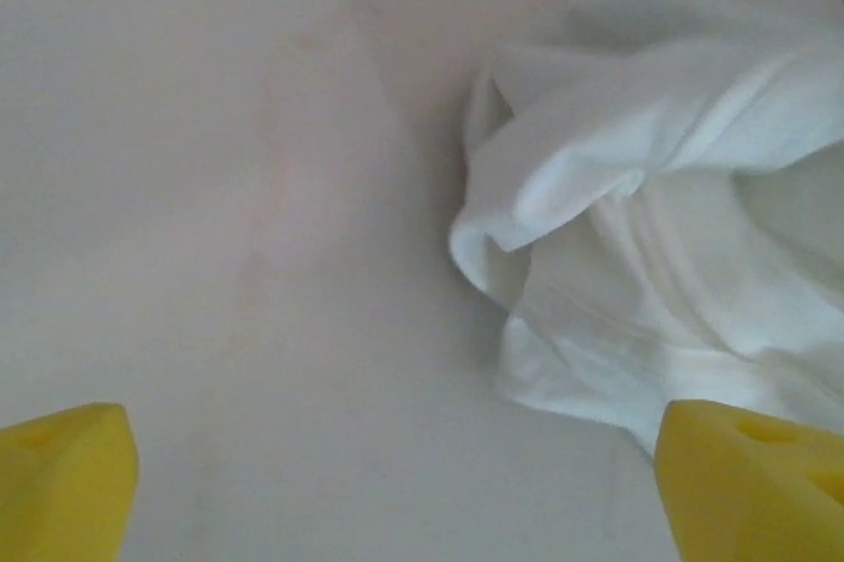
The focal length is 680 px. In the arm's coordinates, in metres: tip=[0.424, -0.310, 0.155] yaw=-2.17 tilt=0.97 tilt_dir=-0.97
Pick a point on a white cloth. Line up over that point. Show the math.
White cloth: at (666, 233)
Going straight down, the gripper lands at: (192, 466)
Gap right in the picture ≈ 0.131 m
Gap up in the picture ≈ 0.069 m
Picture right, in the arm's axes = (cos(yaw), sin(yaw)) = (cos(-2.17), sin(-2.17)) = (-0.564, -0.826)
Picture up, in the arm's axes = (-sin(yaw), cos(yaw)) = (0.826, -0.564)
Move = gap right × picture right + gap up × picture up = 0.131 × (-0.564, -0.826) + 0.069 × (0.826, -0.564) = (-0.017, -0.147) m
New position = tip + move = (0.424, -0.310) + (-0.017, -0.147) = (0.407, -0.457) m
Distance to move = √((-0.017)² + (-0.147)²) = 0.148 m
Lined up already (within 0.02 m)? 0.148 ≥ 0.02, so no
